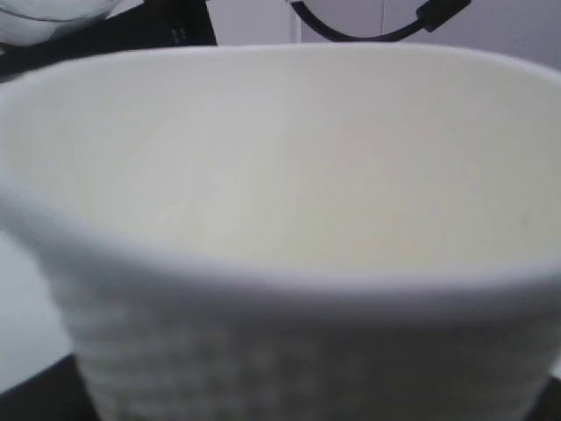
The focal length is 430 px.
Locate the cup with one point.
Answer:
(289, 174)

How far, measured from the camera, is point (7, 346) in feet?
1.147

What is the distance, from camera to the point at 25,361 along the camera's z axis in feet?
1.097

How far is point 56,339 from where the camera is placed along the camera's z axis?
353 millimetres
